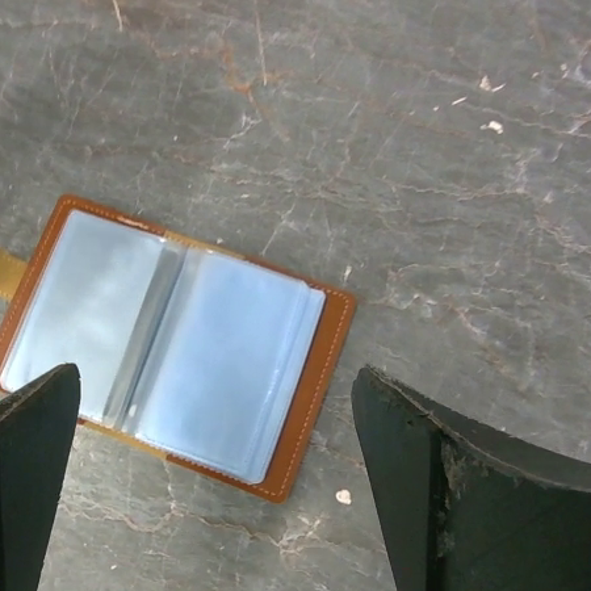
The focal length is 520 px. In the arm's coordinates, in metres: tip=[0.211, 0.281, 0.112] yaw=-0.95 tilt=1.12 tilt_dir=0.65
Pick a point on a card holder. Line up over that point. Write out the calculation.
Card holder: at (204, 348)
Going straight down, the gripper lands at: (227, 401)
Error right in the picture ~ -0.011 m
Error up in the picture ~ 0.025 m
Picture right, in the arm's axes = (cos(yaw), sin(yaw)) = (cos(-0.95), sin(-0.95)) = (0.582, -0.813)
Picture up, in the arm's axes = (-sin(yaw), cos(yaw)) = (0.813, 0.582)
Move = error right * picture right + error up * picture up = -0.011 * (0.582, -0.813) + 0.025 * (0.813, 0.582) = (0.014, 0.023) m
Target = tip + move = (0.211, 0.281) + (0.014, 0.023) = (0.225, 0.304) m
Length of the move = sqrt(0.014**2 + 0.023**2) = 0.027 m
Lined up to begin with (within 0.02 m)? 0.027 >= 0.02, so no
